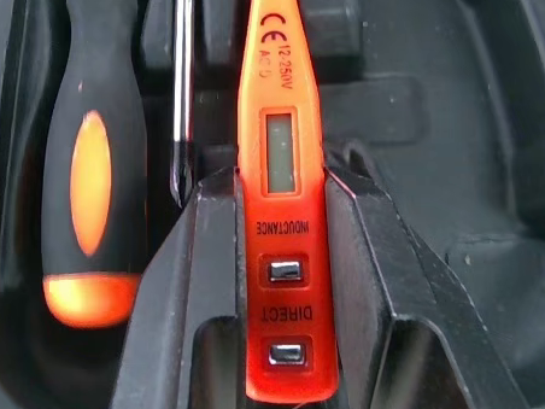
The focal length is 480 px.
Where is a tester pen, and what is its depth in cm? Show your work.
Position in the image: (273, 169)
Edges: (237, 145), (320, 141)
Size in pixels = sqrt((320 - 237)^2 + (145 - 141)^2) = 83 px
Physical size: about 1.6 cm
Depth = focal length * physical size / size in pixels = 480 * 1.6 / 83 = 9.3 cm
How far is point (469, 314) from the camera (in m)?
0.060
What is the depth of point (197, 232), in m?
0.074
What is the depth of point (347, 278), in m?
0.074
